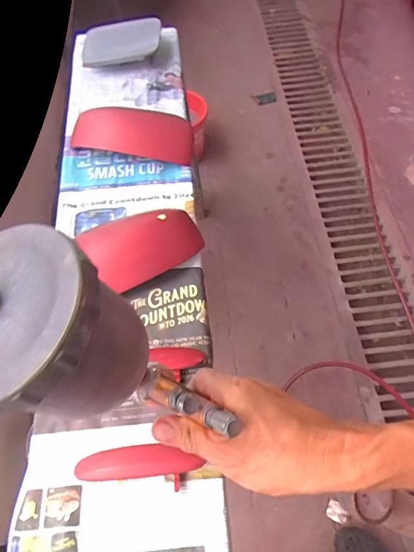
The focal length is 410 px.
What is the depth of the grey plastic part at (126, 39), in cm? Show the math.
Endpoints: (82, 50), (160, 37)
Actual span ≈ 18.6 cm
Span in the image = √((160 − 82)² + (50 − 37)²) = 79 px
Depth = focal length × actual span / span in the image = 410 × 18.6 / 79 = 96.5 cm
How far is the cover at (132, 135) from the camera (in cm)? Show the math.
Endpoints: (75, 125), (193, 143)
Actual span ≈ 23.3 cm
Span in the image = √((193 − 75)² + (143 − 125)²) = 119 px
Depth = focal length × actual span / span in the image = 410 × 23.3 / 119 = 80.3 cm
